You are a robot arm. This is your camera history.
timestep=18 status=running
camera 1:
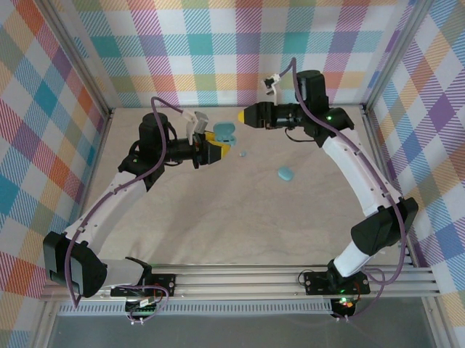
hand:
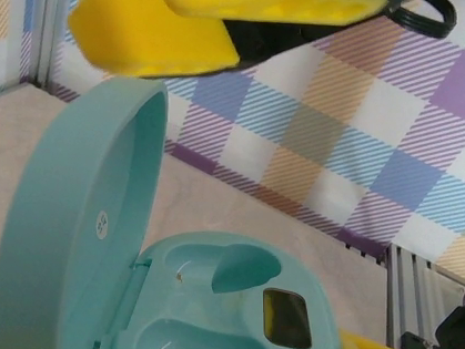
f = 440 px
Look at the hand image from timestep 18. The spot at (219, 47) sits 0.158 m from the camera.
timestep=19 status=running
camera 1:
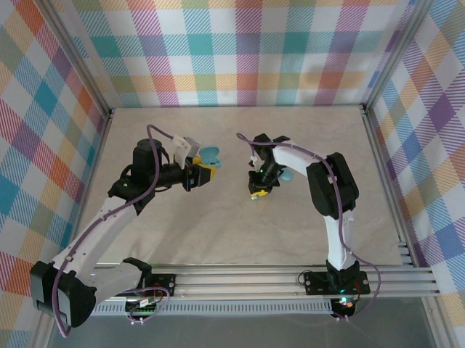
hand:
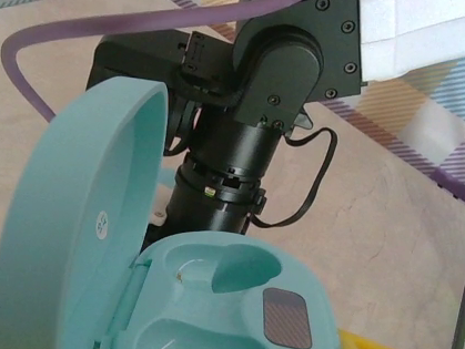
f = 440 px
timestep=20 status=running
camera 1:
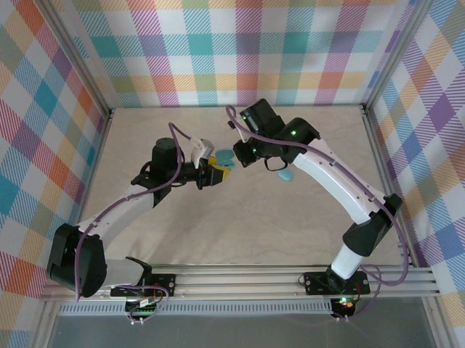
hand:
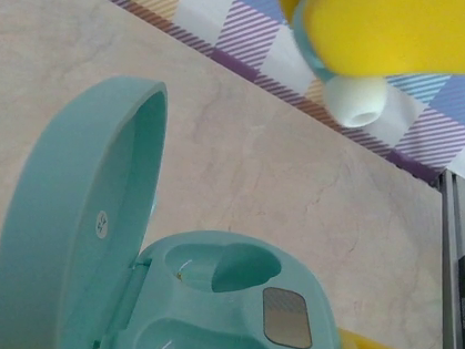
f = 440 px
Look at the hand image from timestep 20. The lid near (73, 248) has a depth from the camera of 0.044 m.
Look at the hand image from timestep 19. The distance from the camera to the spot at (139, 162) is 0.092 m.
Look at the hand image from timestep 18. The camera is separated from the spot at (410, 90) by 0.683 m.
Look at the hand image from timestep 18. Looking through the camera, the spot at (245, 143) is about 0.801 m away.
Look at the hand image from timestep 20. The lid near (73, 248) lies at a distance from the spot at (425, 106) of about 0.735 m.
